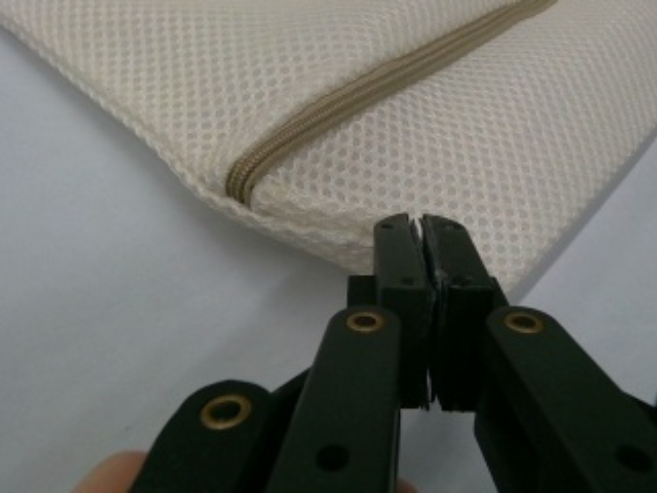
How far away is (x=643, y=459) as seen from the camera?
0.046 meters

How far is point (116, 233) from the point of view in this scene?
0.501 feet

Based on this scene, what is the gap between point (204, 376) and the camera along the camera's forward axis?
130 mm

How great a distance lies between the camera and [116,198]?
0.160m

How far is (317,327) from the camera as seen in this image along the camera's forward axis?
0.422ft

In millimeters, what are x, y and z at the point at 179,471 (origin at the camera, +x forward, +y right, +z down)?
(52, -17, 26)

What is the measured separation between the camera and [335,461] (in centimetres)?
5.2

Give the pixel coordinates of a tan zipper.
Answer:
[348,101]

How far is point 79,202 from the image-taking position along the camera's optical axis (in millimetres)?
158

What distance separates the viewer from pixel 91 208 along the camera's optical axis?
0.516 ft
